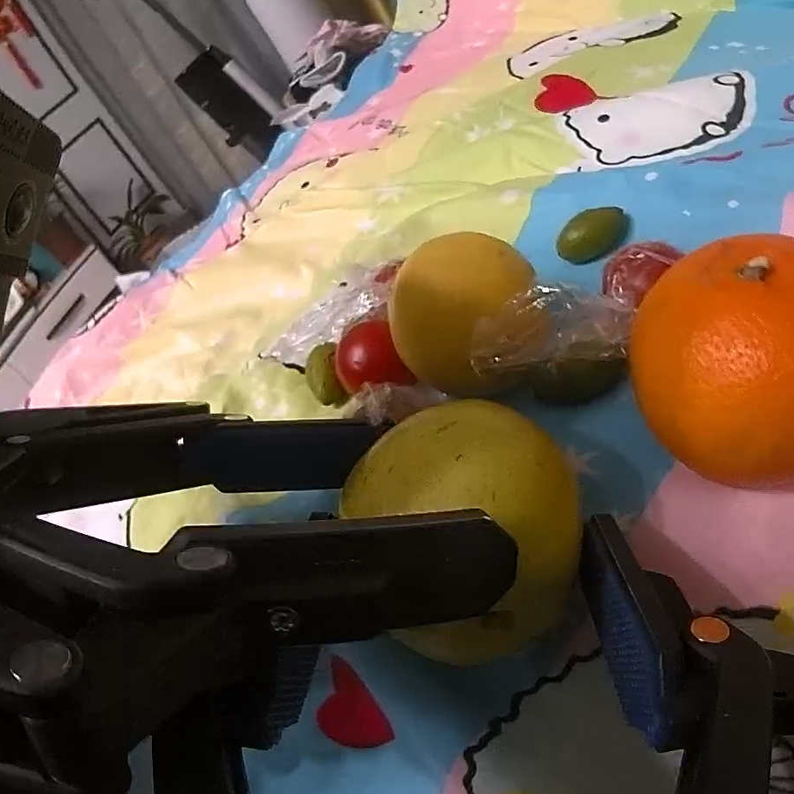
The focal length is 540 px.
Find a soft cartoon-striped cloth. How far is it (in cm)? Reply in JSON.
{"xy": [709, 36], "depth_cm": 32.5}
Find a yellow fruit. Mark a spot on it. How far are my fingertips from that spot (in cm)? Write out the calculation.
Where the fingertips would meet: at (464, 535), depth: about 12.9 cm
Yellow fruit: at (457, 279), depth: about 16.3 cm
Ahead = object depth - fingertip depth = 16.3 - 12.9 = 3.4 cm
Right of the fingertips: about -0.2 cm
Down from the fingertips: about -6.9 cm
Total distance = sqrt(ahead^2 + right^2 + down^2) = sqrt(3.4^2 + (-0.2)^2 + (-6.9)^2) = 7.7 cm
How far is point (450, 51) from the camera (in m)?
0.54
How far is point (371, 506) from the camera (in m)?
0.11
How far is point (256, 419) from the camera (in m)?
0.23
